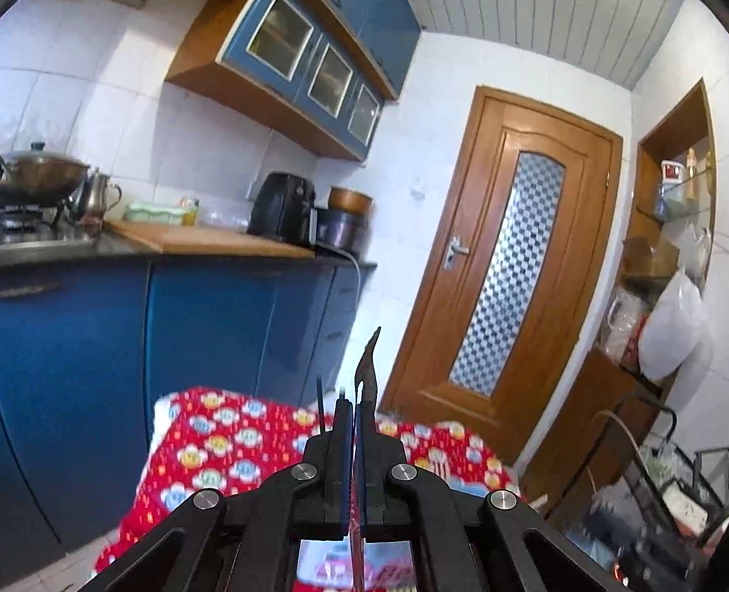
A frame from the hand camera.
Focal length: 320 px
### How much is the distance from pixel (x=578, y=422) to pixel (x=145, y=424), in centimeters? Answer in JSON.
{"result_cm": 153.5}

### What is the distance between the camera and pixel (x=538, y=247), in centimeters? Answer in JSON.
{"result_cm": 138.8}

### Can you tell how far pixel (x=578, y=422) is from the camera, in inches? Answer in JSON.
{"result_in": 40.5}

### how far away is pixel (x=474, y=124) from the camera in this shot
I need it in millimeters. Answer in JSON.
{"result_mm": 1436}

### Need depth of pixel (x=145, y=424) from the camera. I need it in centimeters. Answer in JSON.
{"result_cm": 60.1}

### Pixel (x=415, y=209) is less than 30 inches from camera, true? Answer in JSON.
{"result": false}

